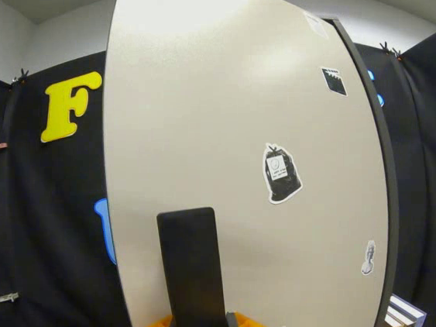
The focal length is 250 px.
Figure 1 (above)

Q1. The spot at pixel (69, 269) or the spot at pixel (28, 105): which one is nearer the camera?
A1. I'd say the spot at pixel (69, 269).

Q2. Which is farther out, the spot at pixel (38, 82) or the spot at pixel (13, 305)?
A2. It would be the spot at pixel (38, 82).

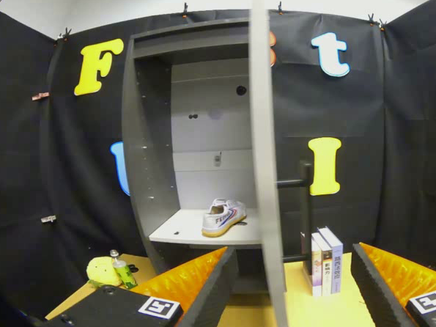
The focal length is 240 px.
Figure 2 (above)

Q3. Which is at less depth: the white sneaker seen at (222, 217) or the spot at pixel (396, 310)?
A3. The spot at pixel (396, 310).

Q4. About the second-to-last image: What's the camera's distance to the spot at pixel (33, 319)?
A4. It's roughly 60.7 cm from the lens.

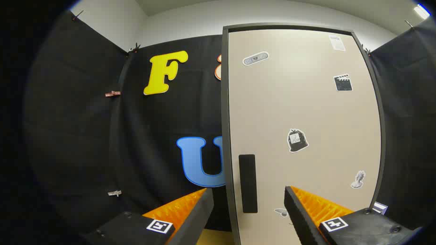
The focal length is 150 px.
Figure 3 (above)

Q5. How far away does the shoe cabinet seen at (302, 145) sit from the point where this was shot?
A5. The shoe cabinet seen at (302, 145) sits about 27.0 cm away.

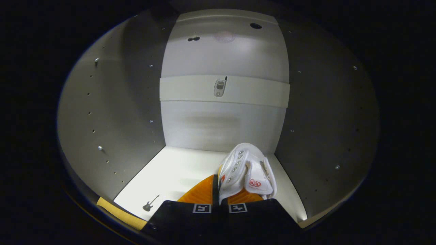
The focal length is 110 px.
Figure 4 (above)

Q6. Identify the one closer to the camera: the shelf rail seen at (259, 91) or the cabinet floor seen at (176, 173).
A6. The cabinet floor is nearer.

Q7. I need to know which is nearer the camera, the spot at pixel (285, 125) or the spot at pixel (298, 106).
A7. That's the spot at pixel (298, 106).

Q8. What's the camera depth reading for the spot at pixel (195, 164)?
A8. Roughly 24.2 cm from the viewpoint.

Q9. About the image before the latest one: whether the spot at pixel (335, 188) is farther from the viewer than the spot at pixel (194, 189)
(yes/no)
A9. no

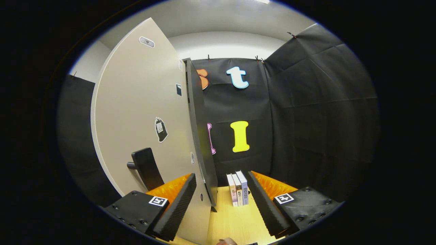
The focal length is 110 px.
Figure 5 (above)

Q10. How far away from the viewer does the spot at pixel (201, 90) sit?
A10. Roughly 60.9 cm from the viewpoint.

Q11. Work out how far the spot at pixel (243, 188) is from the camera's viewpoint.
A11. Somewhere near 49.8 cm.

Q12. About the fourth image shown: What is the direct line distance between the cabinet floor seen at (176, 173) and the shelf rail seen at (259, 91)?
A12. Roughly 27.9 cm in a straight line.

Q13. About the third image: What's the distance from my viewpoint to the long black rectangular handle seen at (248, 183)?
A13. It's roughly 29.0 cm from the lens.

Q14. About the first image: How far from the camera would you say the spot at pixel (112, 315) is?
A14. Estimated at 66.6 cm.

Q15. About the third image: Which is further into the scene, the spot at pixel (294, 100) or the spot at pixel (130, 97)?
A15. The spot at pixel (130, 97) lies farther out.

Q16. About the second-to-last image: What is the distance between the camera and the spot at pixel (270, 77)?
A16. The camera is 22.5 cm from the spot at pixel (270, 77).

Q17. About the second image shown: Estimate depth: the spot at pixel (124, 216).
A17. Looks like 104.6 cm.

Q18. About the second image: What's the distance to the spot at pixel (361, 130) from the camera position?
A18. 98.3 cm or so.

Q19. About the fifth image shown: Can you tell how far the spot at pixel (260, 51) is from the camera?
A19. The camera is 100.4 cm from the spot at pixel (260, 51).

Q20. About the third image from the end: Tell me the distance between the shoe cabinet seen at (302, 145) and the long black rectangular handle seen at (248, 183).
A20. The distance is about 14.1 cm.

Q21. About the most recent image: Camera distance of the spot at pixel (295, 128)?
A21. About 74.2 cm from the camera.

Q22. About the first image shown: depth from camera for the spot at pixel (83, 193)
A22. Looks like 77.5 cm.

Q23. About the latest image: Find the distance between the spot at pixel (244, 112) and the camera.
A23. I'd say 97.5 cm.

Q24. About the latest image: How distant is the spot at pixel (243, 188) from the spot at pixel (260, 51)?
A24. Best guess: 157.3 cm.

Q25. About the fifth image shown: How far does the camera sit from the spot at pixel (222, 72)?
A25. Roughly 93.3 cm.

